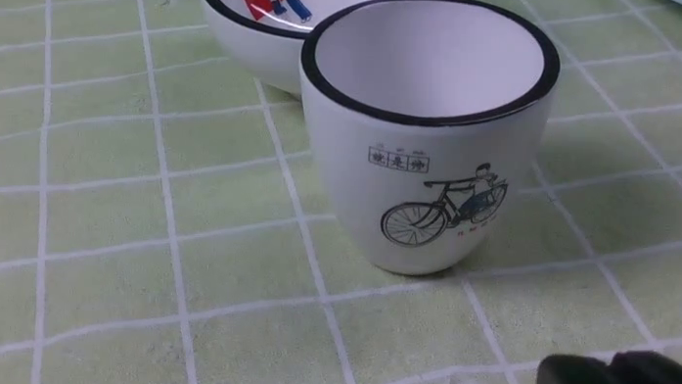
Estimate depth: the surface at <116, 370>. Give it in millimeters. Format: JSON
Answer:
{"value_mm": 273}
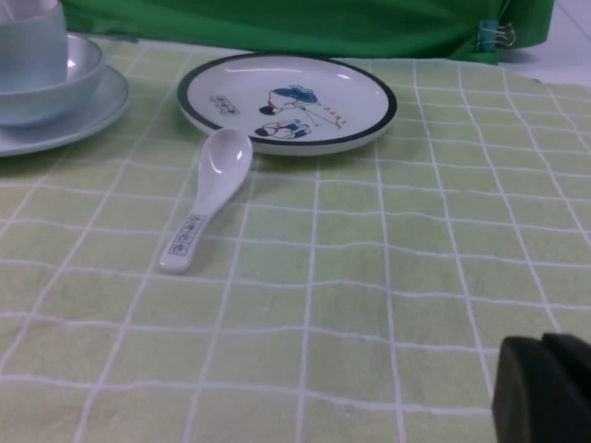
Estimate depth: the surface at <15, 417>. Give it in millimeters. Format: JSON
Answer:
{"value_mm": 252}
